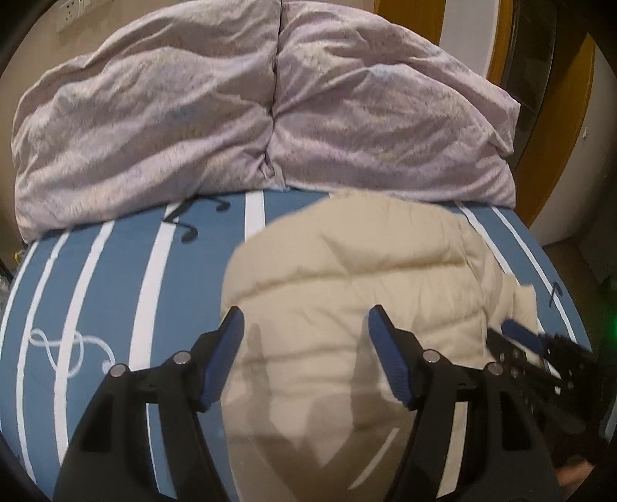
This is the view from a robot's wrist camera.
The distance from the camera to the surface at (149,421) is 14.0 centimetres.
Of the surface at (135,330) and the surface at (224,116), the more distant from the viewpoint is the surface at (224,116).
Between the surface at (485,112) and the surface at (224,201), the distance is 52.9 centimetres.
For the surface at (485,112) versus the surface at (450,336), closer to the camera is the surface at (450,336).
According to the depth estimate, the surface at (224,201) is 34.7 centimetres from the camera.
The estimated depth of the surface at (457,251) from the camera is 15.4 centimetres.
